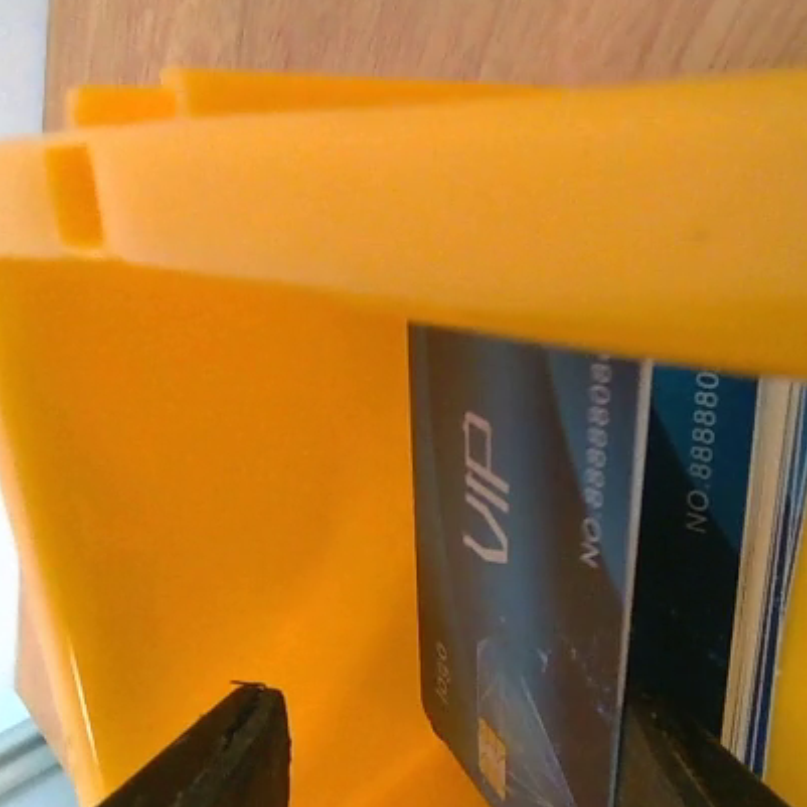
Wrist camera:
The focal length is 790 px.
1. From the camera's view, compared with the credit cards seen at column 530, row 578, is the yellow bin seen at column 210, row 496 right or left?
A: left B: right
A: left
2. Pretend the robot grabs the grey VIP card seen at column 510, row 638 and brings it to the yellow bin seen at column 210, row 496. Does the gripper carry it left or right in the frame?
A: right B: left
B: left
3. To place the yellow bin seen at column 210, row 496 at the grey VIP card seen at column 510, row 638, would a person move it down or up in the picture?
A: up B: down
B: down
